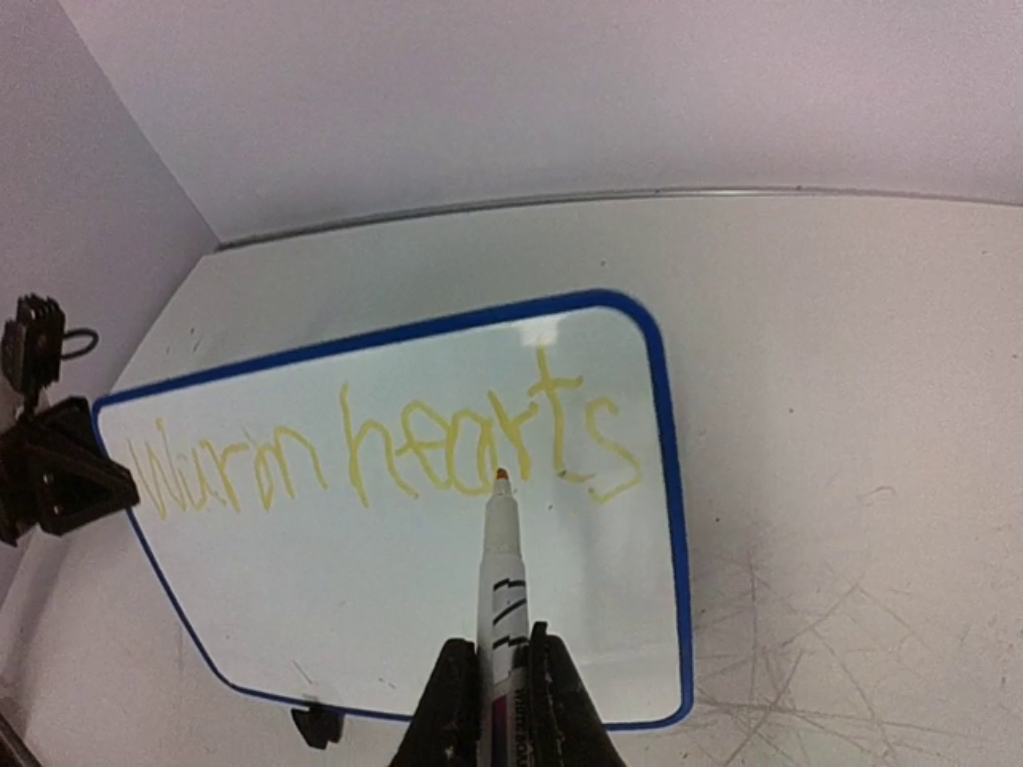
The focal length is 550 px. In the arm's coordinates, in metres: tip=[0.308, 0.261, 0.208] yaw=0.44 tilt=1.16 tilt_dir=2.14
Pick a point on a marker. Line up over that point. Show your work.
Marker: at (502, 619)
Spot straight below the gripper: (613, 716)
Gap right in the image: about 0.000 m
Gap up in the image: about 0.007 m
Image right, in the arm's axes = (cos(yaw), sin(yaw)) = (cos(0.44), sin(0.44)) = (0.905, 0.426)
Image up, in the arm's axes = (-sin(yaw), cos(yaw)) = (-0.426, 0.905)
Move = gap right * image right + gap up * image up = 0.000 * (0.905, 0.426) + 0.007 * (-0.426, 0.905) = (-0.003, 0.006) m
Target = tip + move = (0.308, 0.261) + (-0.003, 0.006) = (0.305, 0.267) m
Length of the move = sqrt((-0.003)^2 + 0.006^2) = 0.007 m
Lined up before moving (within 0.02 m)? 0.007 < 0.02, so yes
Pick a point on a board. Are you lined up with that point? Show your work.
Board: at (314, 478)
Spot straight below the gripper: (613, 716)
Gap right in the image: about -0.106 m
Gap up in the image: about 0.091 m
Image right, in the arm's axes = (cos(yaw), sin(yaw)) = (cos(0.44), sin(0.44)) = (0.905, 0.426)
Image up, in the arm's axes = (-sin(yaw), cos(yaw)) = (-0.426, 0.905)
Move = gap right * image right + gap up * image up = -0.106 * (0.905, 0.426) + 0.091 * (-0.426, 0.905) = (-0.135, 0.037) m
Target = tip + move = (0.308, 0.261) + (-0.135, 0.037) = (0.173, 0.298) m
Length of the move = sqrt((-0.135)^2 + 0.037^2) = 0.140 m
Lined up (within 0.02 m)? 0.140 >= 0.02, so no
